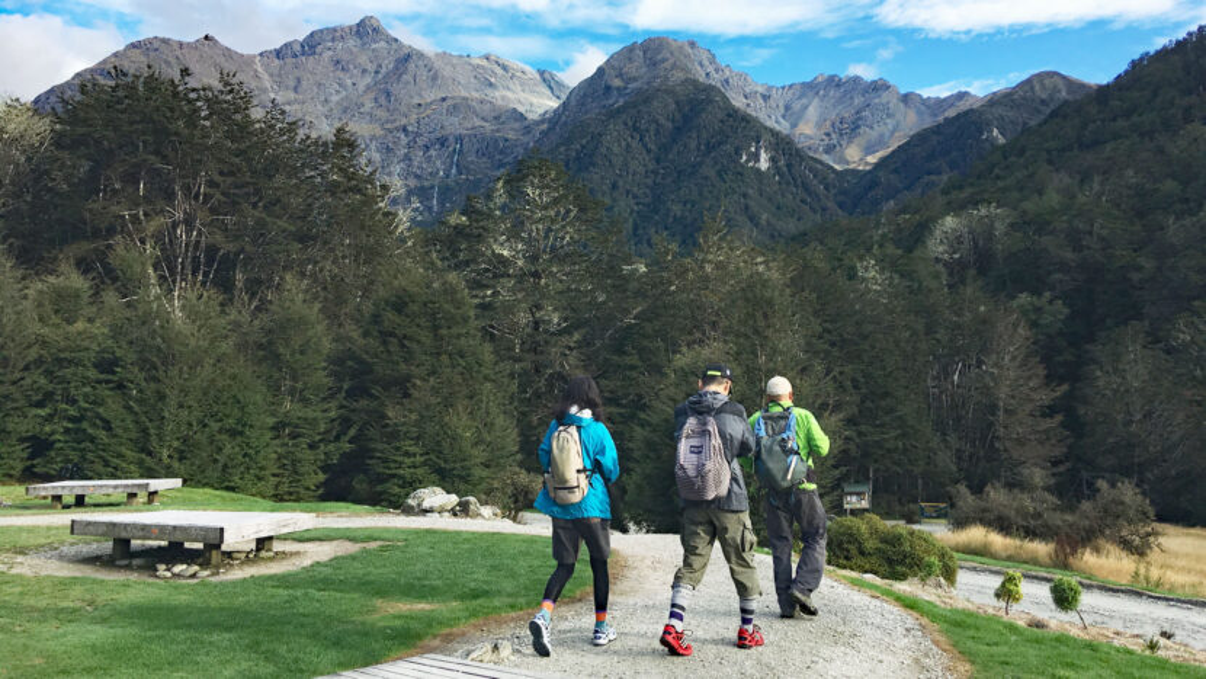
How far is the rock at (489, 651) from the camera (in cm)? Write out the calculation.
Opposite edges: (466, 659), (512, 647)
Actual size ≈ 37.7 cm
Apparent size = √((512 − 466)² + (659 − 647)²) = 48 px
Focal length ≈ 760 px
Depth = focal length × actual size / apparent size = 760 × 37.7 / 48 = 596.9 cm
